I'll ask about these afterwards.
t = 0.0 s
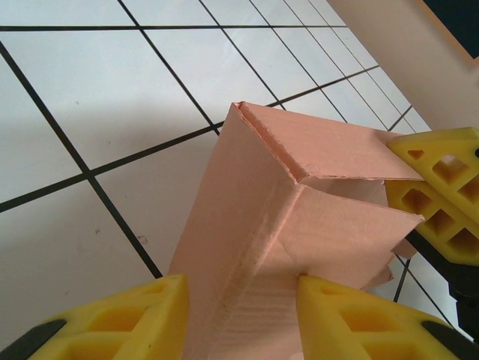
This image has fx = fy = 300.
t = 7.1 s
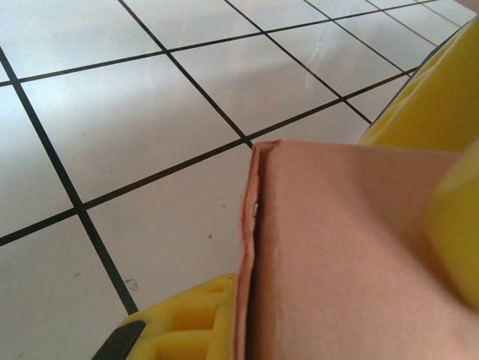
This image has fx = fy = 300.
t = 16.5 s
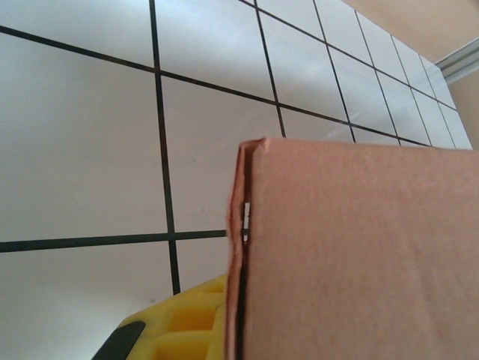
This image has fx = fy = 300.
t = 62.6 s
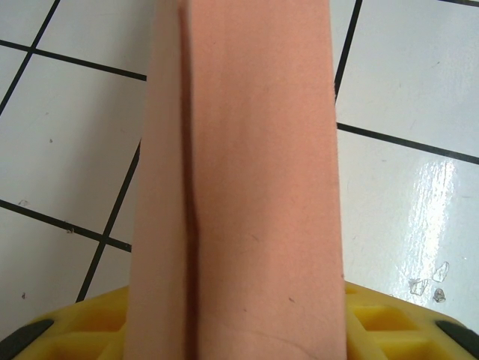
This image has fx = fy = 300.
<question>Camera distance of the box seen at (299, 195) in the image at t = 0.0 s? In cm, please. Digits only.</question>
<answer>7.1</answer>
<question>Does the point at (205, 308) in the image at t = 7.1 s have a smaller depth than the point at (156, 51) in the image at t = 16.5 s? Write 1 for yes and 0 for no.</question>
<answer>1</answer>
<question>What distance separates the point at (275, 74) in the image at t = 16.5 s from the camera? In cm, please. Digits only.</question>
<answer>25.0</answer>
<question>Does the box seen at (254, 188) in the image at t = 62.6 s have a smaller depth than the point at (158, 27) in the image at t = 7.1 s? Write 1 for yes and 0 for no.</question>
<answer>1</answer>
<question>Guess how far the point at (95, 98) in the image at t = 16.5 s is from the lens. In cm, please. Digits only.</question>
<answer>15.1</answer>
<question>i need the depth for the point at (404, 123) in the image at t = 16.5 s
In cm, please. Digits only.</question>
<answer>38.3</answer>
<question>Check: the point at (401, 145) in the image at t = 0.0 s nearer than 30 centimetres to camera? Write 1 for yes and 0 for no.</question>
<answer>1</answer>
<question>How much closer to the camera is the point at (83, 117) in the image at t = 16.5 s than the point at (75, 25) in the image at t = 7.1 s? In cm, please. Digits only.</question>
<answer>7.4</answer>
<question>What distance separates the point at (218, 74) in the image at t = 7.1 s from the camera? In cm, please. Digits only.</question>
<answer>21.9</answer>
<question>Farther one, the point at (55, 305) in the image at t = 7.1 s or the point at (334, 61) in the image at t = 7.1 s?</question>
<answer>point at (334, 61) in the image at t = 7.1 s</answer>
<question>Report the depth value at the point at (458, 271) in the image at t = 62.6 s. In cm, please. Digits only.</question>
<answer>14.5</answer>
